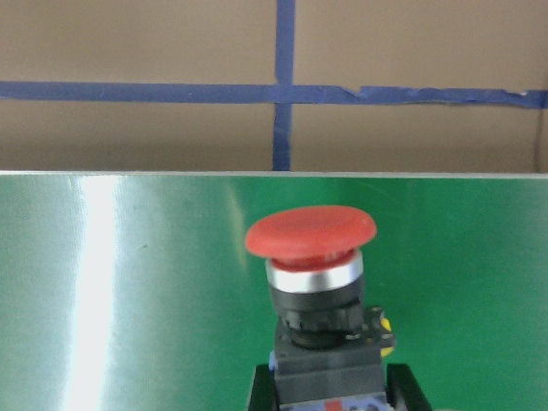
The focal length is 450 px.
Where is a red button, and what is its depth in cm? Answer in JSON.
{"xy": [311, 234], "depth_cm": 13.8}
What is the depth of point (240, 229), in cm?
18.9
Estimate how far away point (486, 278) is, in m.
0.192
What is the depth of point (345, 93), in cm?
24.5
